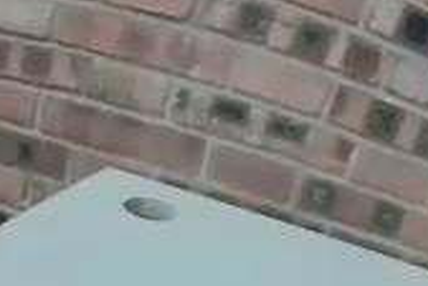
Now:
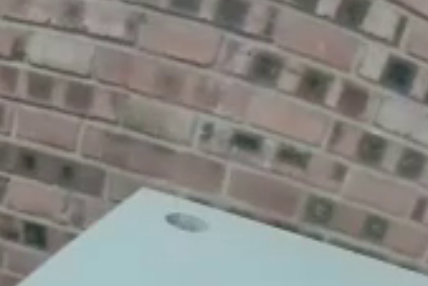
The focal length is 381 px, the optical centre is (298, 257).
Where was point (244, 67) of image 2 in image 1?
[227, 19]
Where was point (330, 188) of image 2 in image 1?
[332, 169]
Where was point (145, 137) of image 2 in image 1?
[110, 108]
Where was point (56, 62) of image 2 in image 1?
[12, 24]
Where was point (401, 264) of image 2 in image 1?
[416, 262]
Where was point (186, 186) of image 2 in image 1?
[158, 165]
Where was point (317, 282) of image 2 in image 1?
out of view
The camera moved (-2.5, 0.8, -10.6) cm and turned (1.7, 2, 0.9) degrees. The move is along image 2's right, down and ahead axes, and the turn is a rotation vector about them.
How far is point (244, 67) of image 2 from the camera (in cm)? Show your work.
Same point in image 1: (227, 19)
Lens distortion: too large to triangulate
Estimated depth: about 51.4 cm
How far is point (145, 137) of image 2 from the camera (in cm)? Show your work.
Same point in image 1: (110, 108)
Lens distortion: too large to triangulate
Estimated depth: about 54.2 cm
